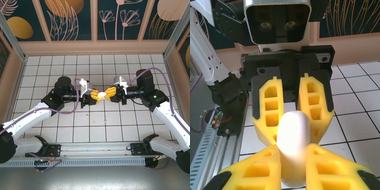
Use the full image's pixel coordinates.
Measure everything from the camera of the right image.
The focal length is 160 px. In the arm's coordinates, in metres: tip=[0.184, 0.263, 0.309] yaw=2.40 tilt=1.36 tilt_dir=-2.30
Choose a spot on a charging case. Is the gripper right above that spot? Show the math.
Charging case: at (293, 136)
Spot straight below the gripper: (292, 154)
Offset right in the picture ≈ 0.001 m
Offset up in the picture ≈ 0.002 m
Picture right, in the arm's axes = (cos(yaw), sin(yaw)) = (cos(2.40), sin(2.40)) = (-0.737, 0.675)
Picture up, in the arm's axes = (-sin(yaw), cos(yaw)) = (-0.675, -0.737)
Move = offset right * picture right + offset up * picture up = 0.001 * (-0.737, 0.675) + 0.002 * (-0.675, -0.737) = (-0.002, -0.001) m
New position = tip + move = (0.184, 0.263) + (-0.002, -0.001) = (0.182, 0.262) m
Distance to move = sqrt((-0.002)^2 + (-0.001)^2) = 0.002 m
Lined up (within 0.02 m)? 0.002 < 0.02, so yes
